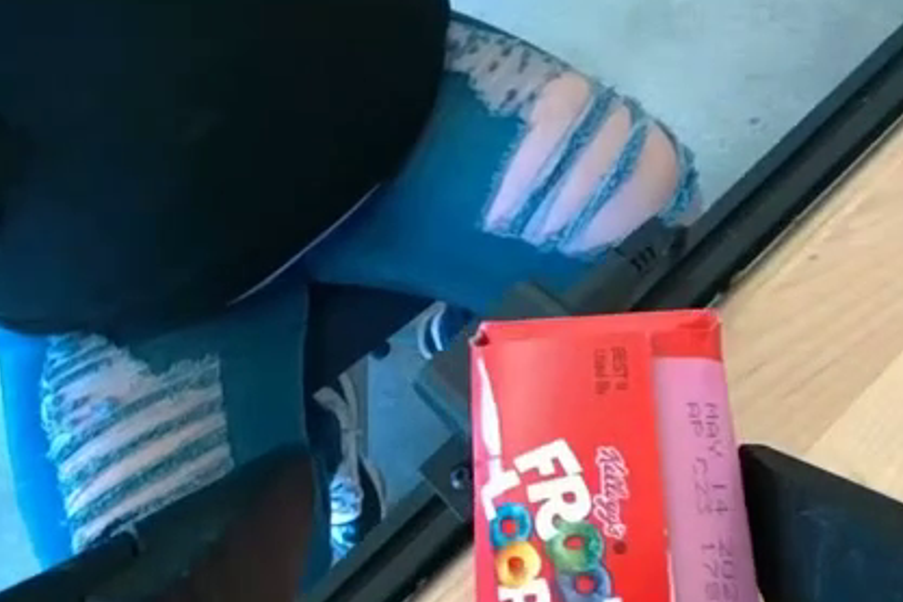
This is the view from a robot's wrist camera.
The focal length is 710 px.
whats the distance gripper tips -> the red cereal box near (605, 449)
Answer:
1.6cm
